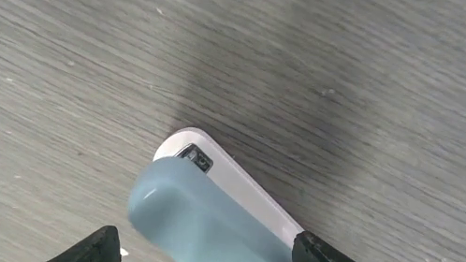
From the fingertips, the distance to the stapler comes to 0.013 m.
